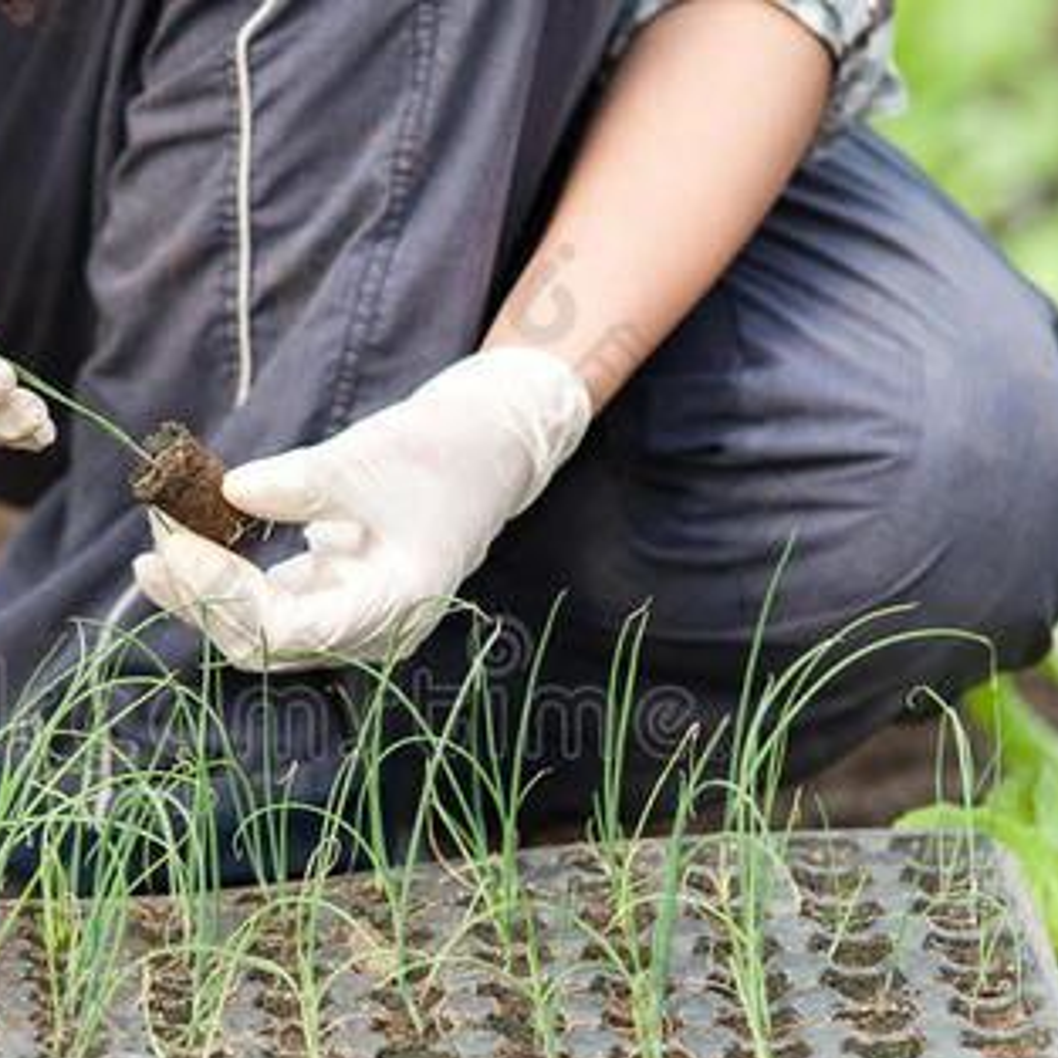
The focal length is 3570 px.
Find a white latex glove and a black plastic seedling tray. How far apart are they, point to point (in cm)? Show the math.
White latex glove: pixel (376, 518), depth ~ 130.6 cm
Black plastic seedling tray: pixel (836, 941), depth ~ 130.4 cm
Difference in the image plane ~ 22.8 cm
Depth difference = 130.6 - 130.4 = 0.2 cm
Straight-line distance = sqrt(difference in the image plane**2 + depth difference**2) = sqrt(22.8**2 + 0.2**2) = 22.8 cm
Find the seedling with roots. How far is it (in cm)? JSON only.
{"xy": [153, 458], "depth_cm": 127.1}
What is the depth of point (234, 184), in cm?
137.5
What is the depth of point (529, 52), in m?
1.357
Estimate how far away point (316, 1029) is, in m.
1.250
